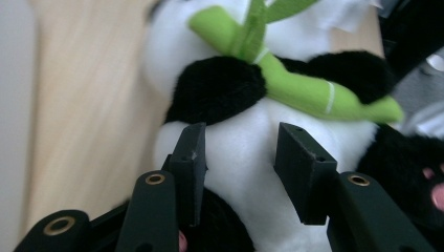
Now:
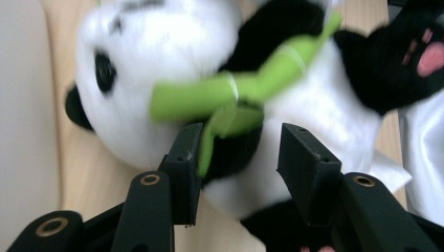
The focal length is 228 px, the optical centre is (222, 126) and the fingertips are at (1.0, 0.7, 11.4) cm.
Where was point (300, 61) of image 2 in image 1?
[331, 101]
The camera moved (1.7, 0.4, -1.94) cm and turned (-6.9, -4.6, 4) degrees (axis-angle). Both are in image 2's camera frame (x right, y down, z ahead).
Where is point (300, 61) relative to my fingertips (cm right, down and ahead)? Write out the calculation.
Match in image 1: (331, 101)
Lens distortion: small
Without the rotation = (331, 101) rotated by (6.9, 4.6, -4) degrees = (354, 62)
Shift in x = 354 - 300 = 54 px
Pixels from centre = 354 - 222 = 132 px
Depth = (focal length × move right - pixels from centre × move ahead) / shift = (228 × 1.7 - 132 × (-1.94)) / 54 = (387.6 - (-256.08)) / 54 = 643.68 / 54 = 11.9 cm
Right of the camera = (x - centre x) × depth / focal length = (300 - 222) × 11.9 / 228 = 4.1 cm
Down from the camera = (y - centre y) × depth / focal length = (61 - 126) × 11.9 / 228 = -3.4 cm
From the fingertips = (right, down, depth) - fingertips = (4.1, -3.4, 11.9) - (1.0, 0.7, 11.4) = (3.1, -4.1, 0.5) cm
Between the fingers? no
